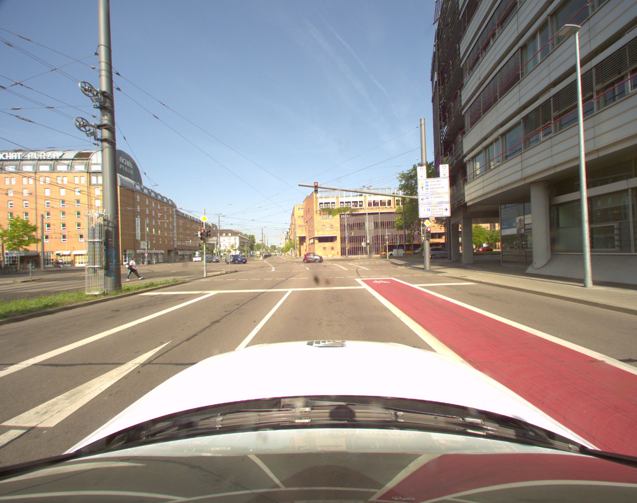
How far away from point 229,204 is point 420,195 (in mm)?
16254

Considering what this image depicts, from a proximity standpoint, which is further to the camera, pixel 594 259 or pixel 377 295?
pixel 594 259

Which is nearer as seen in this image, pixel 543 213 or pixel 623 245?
pixel 623 245

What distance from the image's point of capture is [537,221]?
35.5 feet

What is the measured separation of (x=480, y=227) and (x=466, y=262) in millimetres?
69193

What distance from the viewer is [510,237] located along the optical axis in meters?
15.5

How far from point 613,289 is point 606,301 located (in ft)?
6.73

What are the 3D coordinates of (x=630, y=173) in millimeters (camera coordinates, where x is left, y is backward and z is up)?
(-10391, -8055, 2547)

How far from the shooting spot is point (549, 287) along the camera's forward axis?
803cm

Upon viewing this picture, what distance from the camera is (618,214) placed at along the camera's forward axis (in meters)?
11.0

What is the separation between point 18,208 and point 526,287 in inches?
3692

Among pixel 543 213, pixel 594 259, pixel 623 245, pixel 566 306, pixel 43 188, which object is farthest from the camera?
pixel 43 188

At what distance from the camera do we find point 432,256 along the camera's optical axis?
3385 centimetres

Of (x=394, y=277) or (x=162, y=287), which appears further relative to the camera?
(x=394, y=277)

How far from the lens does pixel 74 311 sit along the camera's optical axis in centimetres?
639

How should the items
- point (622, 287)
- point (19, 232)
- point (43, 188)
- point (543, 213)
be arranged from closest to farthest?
point (622, 287) < point (543, 213) < point (19, 232) < point (43, 188)

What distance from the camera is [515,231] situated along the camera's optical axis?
14.8 m

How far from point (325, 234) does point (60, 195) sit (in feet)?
217

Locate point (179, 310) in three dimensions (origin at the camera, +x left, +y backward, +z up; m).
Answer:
(3.83, -6.37, -1.59)

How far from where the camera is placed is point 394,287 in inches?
381

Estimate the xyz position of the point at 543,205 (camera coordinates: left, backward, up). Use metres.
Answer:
(-9.90, -10.71, 1.99)

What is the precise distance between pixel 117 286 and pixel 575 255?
18126mm

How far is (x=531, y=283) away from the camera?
362 inches
